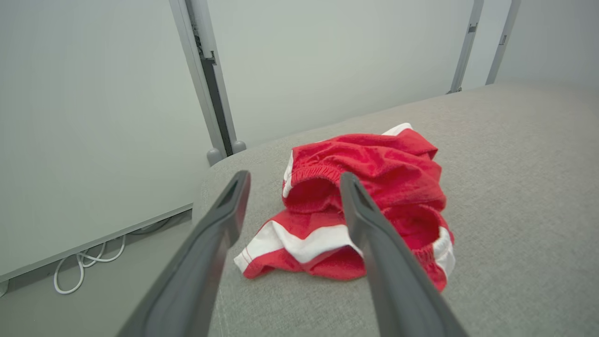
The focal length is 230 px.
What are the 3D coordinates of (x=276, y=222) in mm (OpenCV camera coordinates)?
(-22, 58, 236)

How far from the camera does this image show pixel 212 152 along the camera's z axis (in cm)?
68.3

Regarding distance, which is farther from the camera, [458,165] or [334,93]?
[334,93]

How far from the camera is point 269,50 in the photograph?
617 mm

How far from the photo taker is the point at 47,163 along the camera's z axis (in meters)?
0.495

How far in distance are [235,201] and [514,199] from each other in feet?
1.075

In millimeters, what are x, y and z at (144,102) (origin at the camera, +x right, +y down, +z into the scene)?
(-366, -154, 540)

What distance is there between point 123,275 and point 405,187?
2.537ft

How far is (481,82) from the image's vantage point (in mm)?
949

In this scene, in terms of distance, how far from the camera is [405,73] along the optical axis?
2.875 feet

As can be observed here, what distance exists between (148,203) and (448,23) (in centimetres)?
120.7

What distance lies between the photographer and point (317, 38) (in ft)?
2.152

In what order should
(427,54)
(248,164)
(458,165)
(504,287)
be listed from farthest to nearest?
(427,54), (248,164), (458,165), (504,287)

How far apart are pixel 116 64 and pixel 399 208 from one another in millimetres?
614

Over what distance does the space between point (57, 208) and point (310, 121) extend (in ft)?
2.430

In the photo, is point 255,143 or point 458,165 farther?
point 255,143

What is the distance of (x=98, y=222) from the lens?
24.12 inches

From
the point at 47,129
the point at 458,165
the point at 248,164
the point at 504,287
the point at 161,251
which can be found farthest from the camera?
the point at 161,251

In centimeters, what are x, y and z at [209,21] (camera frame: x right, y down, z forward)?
(-20.5, -33.8, 52.5)

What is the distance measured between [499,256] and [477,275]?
35 millimetres

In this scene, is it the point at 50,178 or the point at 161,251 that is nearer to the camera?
the point at 50,178

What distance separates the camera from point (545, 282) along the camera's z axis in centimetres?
18.4

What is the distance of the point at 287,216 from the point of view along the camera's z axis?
0.817ft
